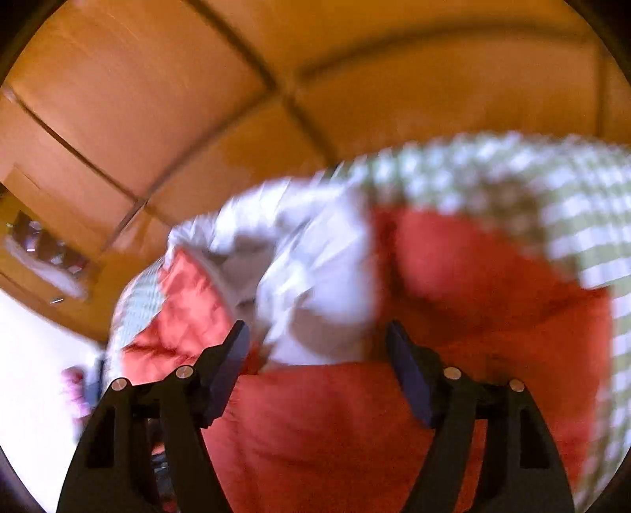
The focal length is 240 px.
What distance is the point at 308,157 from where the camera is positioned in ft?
0.960

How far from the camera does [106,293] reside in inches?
26.46

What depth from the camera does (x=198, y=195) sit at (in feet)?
1.230

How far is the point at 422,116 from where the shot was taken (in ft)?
0.686

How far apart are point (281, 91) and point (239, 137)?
0.087m

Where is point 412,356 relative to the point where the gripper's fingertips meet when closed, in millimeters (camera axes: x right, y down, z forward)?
(36, -3, -47)

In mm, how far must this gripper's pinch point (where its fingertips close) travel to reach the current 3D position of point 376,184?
159

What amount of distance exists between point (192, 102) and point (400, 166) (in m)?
0.246

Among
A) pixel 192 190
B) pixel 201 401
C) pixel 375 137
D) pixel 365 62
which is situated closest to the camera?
pixel 201 401

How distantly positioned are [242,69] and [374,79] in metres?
0.135

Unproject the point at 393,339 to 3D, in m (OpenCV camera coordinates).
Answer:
(0.036, 0.033, 0.103)

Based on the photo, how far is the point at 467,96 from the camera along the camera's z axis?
0.167m

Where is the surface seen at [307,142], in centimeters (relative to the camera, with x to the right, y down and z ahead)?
(-0.9, -15.3, 27.1)

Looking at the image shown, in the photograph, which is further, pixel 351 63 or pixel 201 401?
pixel 351 63

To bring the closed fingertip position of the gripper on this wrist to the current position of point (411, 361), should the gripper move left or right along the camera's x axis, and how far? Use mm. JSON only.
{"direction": "right", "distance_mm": 36}

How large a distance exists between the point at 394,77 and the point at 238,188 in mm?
275

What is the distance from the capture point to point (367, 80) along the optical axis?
0.184 m

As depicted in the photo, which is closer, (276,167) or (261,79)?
(261,79)

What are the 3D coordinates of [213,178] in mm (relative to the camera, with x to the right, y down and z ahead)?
(-156, -138, 337)

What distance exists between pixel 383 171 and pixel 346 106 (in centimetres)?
8.5

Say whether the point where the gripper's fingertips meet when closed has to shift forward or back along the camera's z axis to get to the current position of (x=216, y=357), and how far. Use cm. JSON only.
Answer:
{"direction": "back", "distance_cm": 4.5}

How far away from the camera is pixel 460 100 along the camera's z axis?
0.175m

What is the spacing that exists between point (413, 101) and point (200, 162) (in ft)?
0.959

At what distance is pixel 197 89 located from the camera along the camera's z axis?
0.194m

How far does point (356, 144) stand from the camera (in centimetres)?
26.4

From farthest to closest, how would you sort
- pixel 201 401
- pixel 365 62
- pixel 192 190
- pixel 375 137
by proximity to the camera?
pixel 192 190
pixel 375 137
pixel 365 62
pixel 201 401

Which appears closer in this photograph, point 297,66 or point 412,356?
point 412,356
